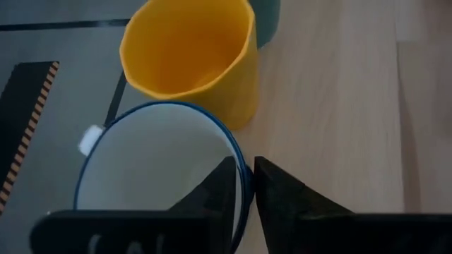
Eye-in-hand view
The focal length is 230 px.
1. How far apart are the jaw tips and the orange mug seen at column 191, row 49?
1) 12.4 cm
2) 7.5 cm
1) 12.4 cm
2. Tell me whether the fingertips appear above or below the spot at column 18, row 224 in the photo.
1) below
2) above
2) above
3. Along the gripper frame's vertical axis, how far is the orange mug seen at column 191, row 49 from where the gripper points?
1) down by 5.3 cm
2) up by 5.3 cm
2) up by 5.3 cm
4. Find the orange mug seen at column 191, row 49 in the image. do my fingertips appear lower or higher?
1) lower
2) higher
1) lower
